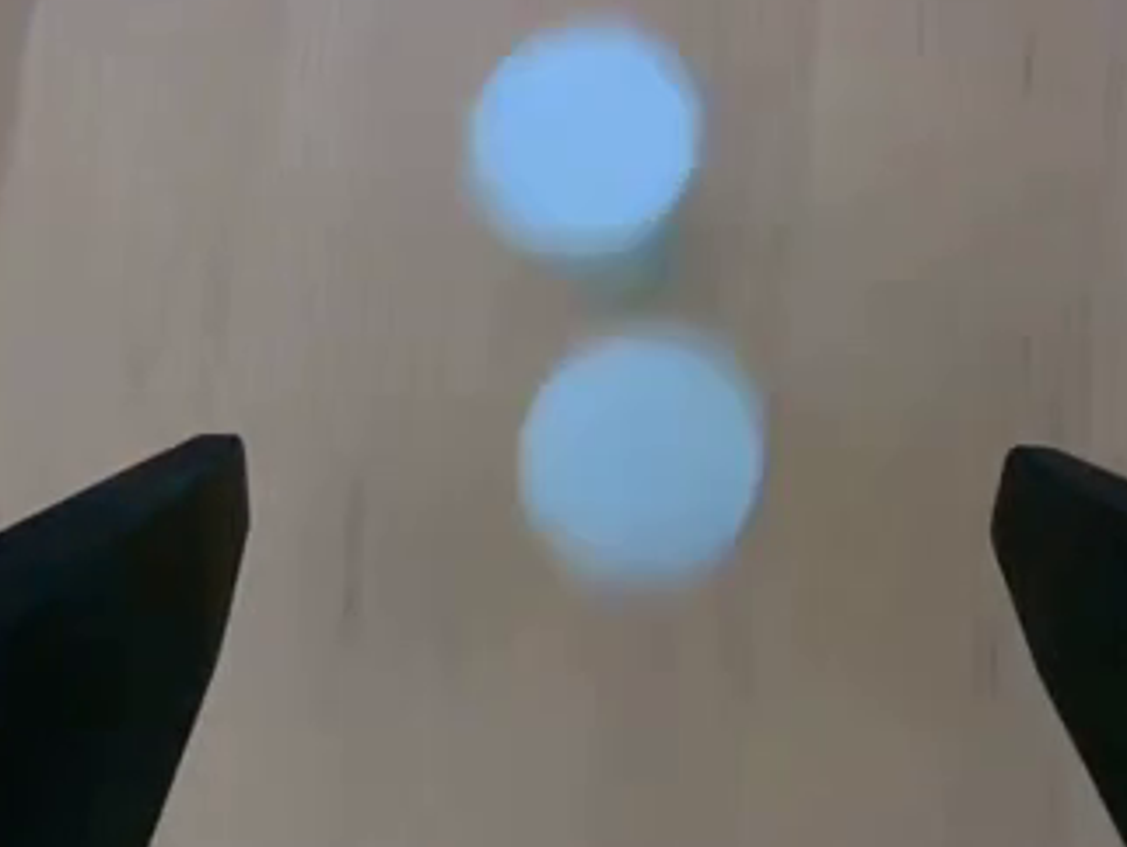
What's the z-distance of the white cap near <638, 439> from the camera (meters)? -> 0.124 meters.
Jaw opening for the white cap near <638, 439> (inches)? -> 1.0 inches.
